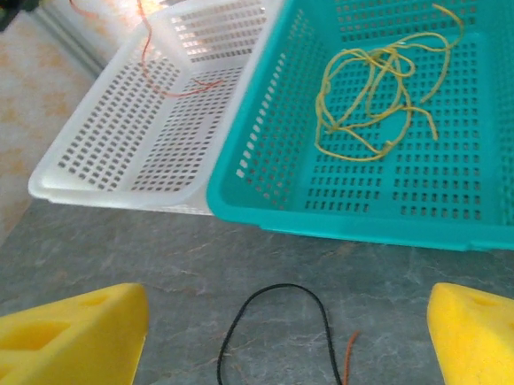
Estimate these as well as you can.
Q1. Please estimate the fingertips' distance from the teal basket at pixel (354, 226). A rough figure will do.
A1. 14 centimetres

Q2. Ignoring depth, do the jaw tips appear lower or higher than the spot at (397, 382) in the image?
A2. higher

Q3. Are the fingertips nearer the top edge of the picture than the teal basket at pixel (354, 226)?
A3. no

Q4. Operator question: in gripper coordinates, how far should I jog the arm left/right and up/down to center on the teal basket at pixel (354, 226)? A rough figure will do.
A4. 4 centimetres to the right / 6 centimetres down

